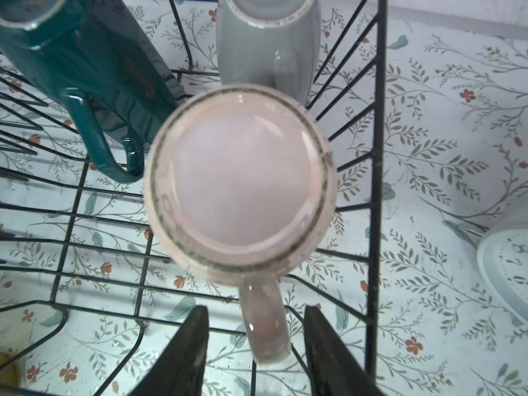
Input: please estimate depth for the white alarm clock @ (x=510, y=242)
[A] 17.7 centimeters [B] 2.6 centimeters [C] 4.9 centimeters [D] 9.3 centimeters
Output: [A]
Input: Need to align with the dark teal mug @ (x=79, y=46): what's my horizontal and vertical correction?
[A] left: 10.1 centimeters, then up: 10.2 centimeters [B] right: 10.1 centimeters, then down: 10.2 centimeters [C] right: 10.1 centimeters, then up: 10.2 centimeters [D] left: 10.1 centimeters, then down: 10.2 centimeters
Output: [A]
Input: Exercise: find the lateral displacement from the fingertips to the white alarm clock @ (x=510, y=242).
[A] right: 20.2 centimeters [B] left: 20.2 centimeters
Output: [A]
